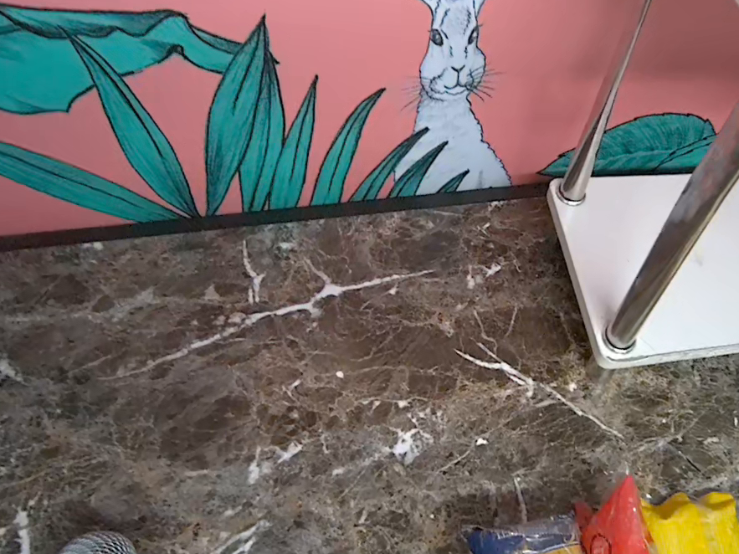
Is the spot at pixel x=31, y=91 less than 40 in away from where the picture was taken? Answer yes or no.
yes
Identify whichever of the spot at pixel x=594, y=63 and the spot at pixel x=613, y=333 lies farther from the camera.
the spot at pixel x=594, y=63
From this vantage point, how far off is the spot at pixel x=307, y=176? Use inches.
24.8 in
